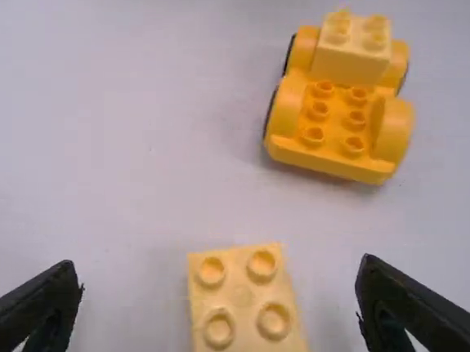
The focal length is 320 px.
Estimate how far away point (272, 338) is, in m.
0.09
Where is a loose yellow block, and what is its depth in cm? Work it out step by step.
Location: (245, 298)
Opposite edges: (189, 303), (294, 297)
Apparent size = sqrt((294 - 189)**2 + (303 - 297)**2) = 105 px
Physical size ~ 3.2 cm
Depth = focal length * physical size / apparent size = 320 * 3.2 / 105 = 9.8 cm
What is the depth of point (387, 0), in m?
0.25
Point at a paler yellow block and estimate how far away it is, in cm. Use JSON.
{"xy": [353, 58], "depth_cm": 14.4}
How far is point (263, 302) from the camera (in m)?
0.10
